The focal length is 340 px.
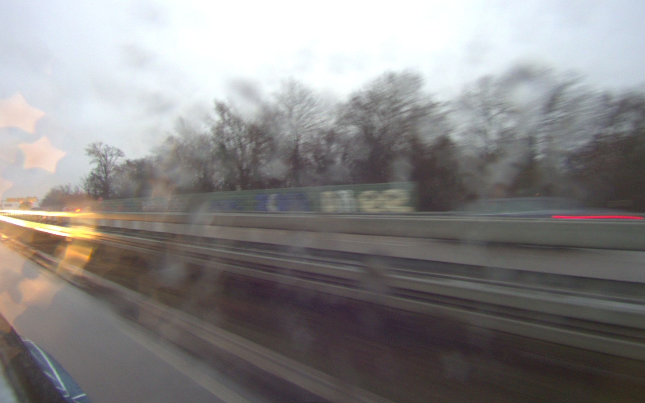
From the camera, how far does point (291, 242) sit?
442 inches

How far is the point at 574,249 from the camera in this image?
7.74ft

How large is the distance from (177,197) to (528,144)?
37.0 m

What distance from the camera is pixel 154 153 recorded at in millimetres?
50799

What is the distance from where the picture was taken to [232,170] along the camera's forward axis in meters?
39.3

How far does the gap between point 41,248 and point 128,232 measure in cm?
544

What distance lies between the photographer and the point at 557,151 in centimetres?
2399

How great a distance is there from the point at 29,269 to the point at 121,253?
1994 mm

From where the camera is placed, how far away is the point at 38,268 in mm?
8165

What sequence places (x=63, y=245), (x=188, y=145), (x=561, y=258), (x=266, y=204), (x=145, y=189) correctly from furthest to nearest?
(x=145, y=189)
(x=188, y=145)
(x=266, y=204)
(x=63, y=245)
(x=561, y=258)

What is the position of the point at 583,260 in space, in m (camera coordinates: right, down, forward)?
(1.84, 0.40, 2.32)

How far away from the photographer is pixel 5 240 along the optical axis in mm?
15733

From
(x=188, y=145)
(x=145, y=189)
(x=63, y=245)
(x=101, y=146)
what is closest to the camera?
(x=63, y=245)

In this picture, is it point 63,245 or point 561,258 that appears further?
point 63,245

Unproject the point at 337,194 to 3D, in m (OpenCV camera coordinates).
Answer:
(1.39, -0.38, 23.98)

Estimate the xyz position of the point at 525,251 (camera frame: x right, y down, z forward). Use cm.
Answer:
(158, 38, 255)

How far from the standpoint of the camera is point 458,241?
9.99ft

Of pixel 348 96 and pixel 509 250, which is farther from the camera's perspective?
pixel 509 250

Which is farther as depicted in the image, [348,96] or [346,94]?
[346,94]

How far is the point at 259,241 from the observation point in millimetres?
11652

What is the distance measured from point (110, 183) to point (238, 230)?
262ft

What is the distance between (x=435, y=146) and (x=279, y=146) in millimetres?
14102

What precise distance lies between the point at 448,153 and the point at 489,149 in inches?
222
